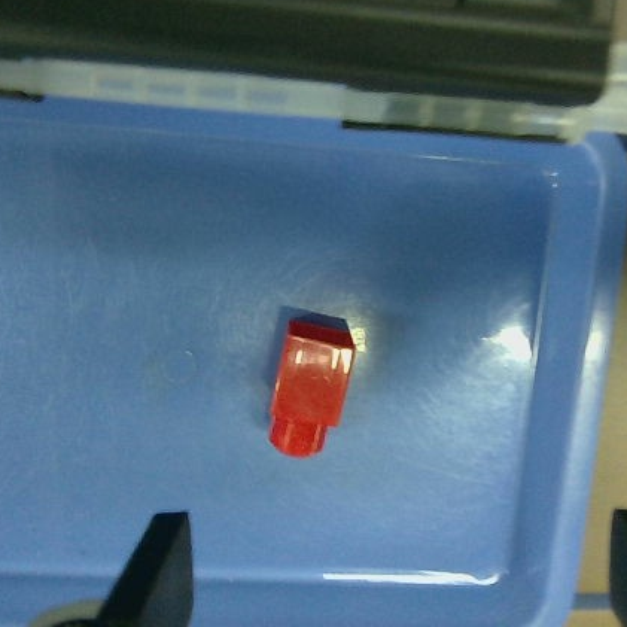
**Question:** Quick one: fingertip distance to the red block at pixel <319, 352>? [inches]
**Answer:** 6.4 inches

